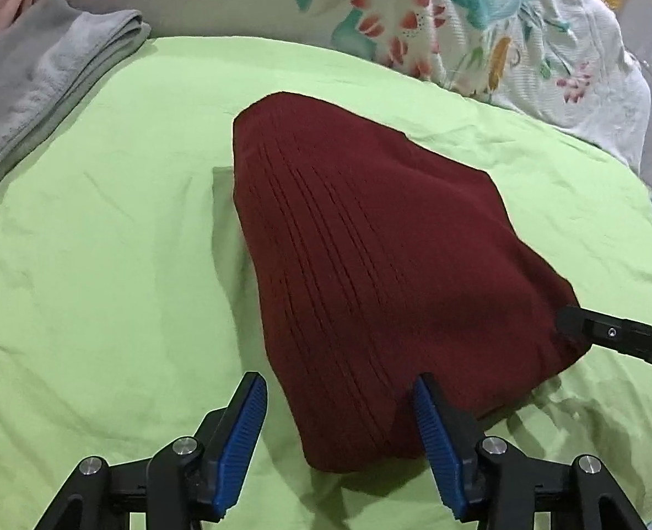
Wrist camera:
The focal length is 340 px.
Operator: The dark red knitted garment at [374, 253] and the green bed sheet at [98, 280]: distance? Measure in mm.
Robot: ~172 millimeters
Operator: How far does the surface at [403, 488] sit from the surface at [292, 357]? Measure in mm.
Robot: ~96 millimeters
Operator: Which one is closer to the lens, the green bed sheet at [98, 280] or the dark red knitted garment at [374, 253], in this image?
Robot: the dark red knitted garment
Operator: How far does the camera sit from the surface at [292, 357]? Measure in mm.
Robot: ~136 millimeters
Operator: Is the surface at [251, 529] nearer the camera than the surface at [389, 212] is? Answer yes or no.
Robot: yes
Operator: Less than 70 millimeters between the lens and the surface at [153, 403]? Answer yes or no.
Robot: no
Operator: What is the distance between the camera and the surface at [403, 488]? Measure in mm.
Robot: ~147 millimeters
